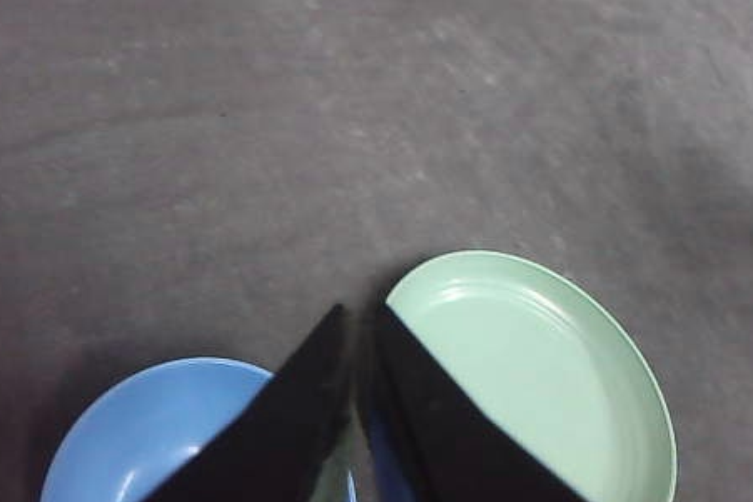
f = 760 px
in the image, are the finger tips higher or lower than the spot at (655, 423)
Higher

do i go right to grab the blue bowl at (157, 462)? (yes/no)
No

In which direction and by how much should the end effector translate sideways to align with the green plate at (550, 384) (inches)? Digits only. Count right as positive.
+4.7

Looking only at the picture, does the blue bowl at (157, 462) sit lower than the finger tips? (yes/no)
Yes

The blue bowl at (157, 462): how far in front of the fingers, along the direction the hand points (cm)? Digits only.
19.6

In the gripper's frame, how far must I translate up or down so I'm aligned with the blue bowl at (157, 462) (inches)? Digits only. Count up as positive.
-8.4

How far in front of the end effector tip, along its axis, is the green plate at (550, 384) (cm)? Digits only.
29.9

